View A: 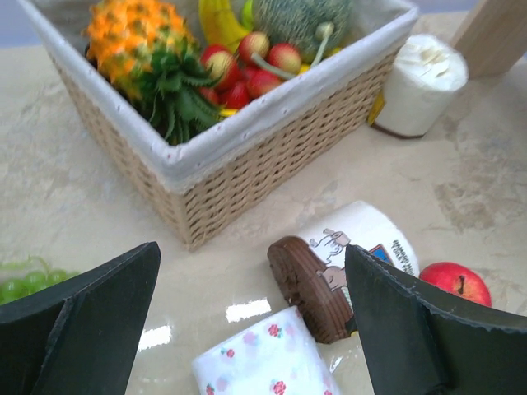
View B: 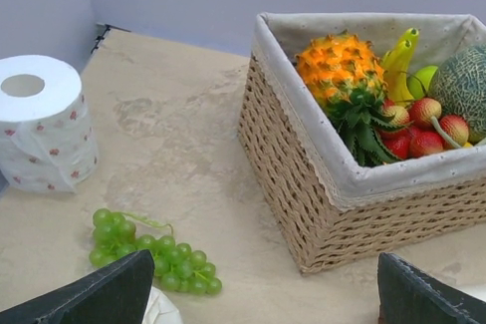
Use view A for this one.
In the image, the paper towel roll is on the right.
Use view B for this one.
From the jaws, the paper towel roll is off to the left as seen in the photo.
